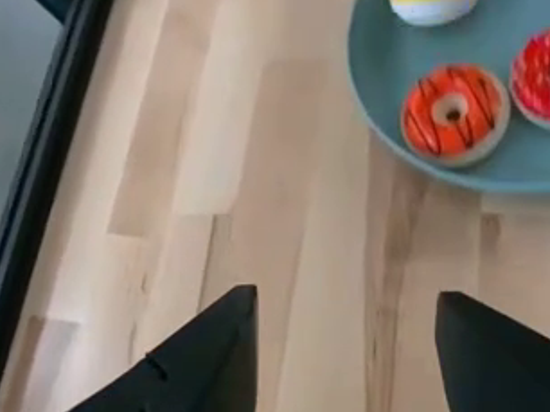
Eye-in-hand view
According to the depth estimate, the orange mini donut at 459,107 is 26.9 centimeters from the camera.
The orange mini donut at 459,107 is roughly 4.8 centimeters across.
